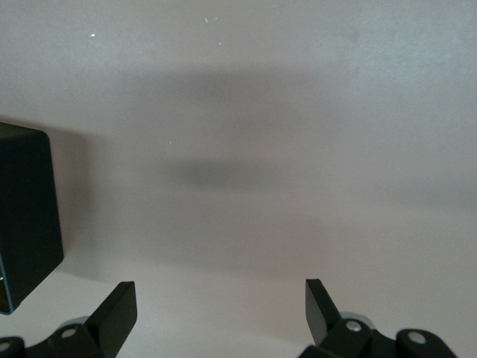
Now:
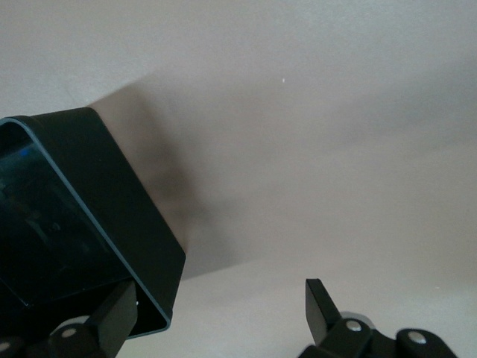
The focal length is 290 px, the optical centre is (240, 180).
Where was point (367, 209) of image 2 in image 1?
[206, 258]
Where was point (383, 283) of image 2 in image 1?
[205, 316]
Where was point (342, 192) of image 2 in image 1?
[191, 237]
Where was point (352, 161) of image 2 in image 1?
[203, 219]
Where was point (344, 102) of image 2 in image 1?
[208, 176]
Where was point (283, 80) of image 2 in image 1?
[170, 141]
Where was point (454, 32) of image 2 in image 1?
[290, 163]
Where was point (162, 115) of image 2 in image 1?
[78, 124]
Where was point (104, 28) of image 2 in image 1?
[54, 45]
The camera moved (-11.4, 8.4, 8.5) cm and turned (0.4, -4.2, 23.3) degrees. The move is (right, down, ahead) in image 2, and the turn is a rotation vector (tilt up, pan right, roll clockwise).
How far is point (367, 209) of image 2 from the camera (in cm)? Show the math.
In image 1: (206, 258)
Lens distortion: small
Corrected for the turn = (206, 258) rotated by (-0.4, 4.2, -23.3) degrees = (261, 263)
Parallax in x = 261 − 367 = -106 px
Pixels from centre = 261 − 240 = 21 px
Depth = (focal length × move right − pixels from centre × move ahead) ÷ parallax = (290 × (-11.4) − 21 × 8.5) ÷ (-106) = (-3306 − 178.5) ÷ (-106) = -3484.5 ÷ (-106) = 32.9 cm
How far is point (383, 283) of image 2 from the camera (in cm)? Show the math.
In image 1: (205, 316)
Lens distortion: small
Corrected for the turn = (205, 316) rotated by (-0.4, 4.2, -23.3) degrees = (283, 317)
Parallax in x = 283 − 383 = -100 px
Pixels from centre = 283 − 240 = 43 px
Depth = (focal length × move right − pixels from centre × move ahead) ÷ parallax = (290 × (-11.4) − 43 × 8.5) ÷ (-100) = (-3306 − 365.5) ÷ (-100) = -3671.5 ÷ (-100) = 36.7 cm
